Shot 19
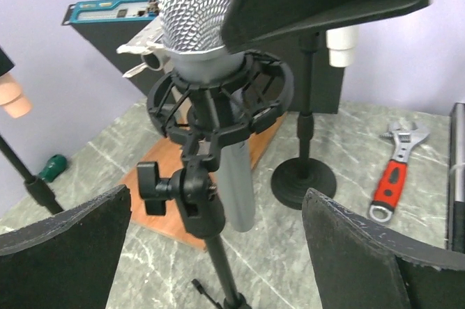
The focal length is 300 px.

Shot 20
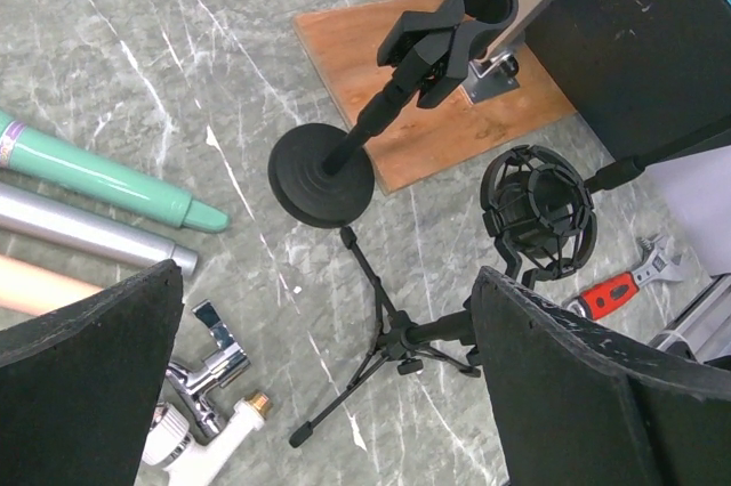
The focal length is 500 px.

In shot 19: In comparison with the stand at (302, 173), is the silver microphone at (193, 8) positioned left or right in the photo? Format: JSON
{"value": "left"}

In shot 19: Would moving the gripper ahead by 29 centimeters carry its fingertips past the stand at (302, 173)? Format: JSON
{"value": true}

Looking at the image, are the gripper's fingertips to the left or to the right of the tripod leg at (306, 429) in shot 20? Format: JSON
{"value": "right"}

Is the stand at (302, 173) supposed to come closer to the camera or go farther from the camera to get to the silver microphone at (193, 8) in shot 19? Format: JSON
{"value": "closer"}

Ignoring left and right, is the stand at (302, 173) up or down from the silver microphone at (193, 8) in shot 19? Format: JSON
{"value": "down"}

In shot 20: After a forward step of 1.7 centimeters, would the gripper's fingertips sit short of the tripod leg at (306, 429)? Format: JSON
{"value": true}

